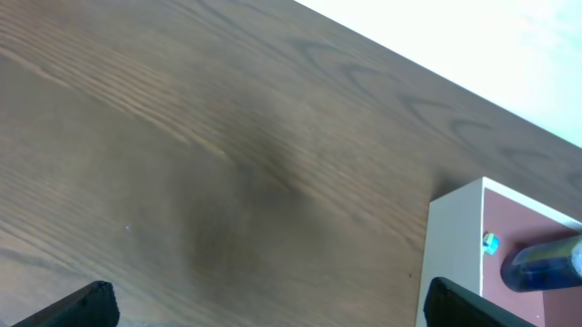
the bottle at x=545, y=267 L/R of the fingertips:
Right
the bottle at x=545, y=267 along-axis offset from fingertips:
21.8 cm
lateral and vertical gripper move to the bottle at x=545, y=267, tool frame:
Right: 32.2 cm; down: 17.8 cm
